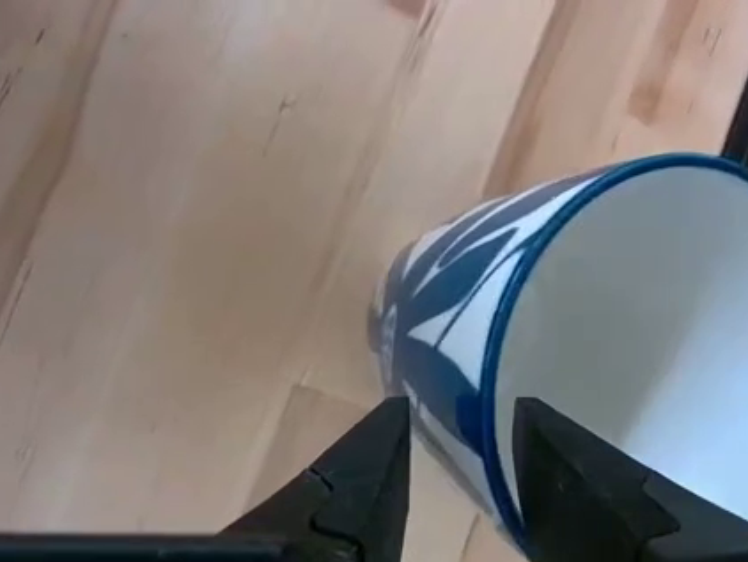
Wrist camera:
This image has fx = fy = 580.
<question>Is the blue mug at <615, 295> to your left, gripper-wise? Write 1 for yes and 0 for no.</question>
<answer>0</answer>
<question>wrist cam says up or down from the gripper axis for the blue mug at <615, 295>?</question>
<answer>Up</answer>
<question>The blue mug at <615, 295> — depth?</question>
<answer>About 5.4 inches</answer>
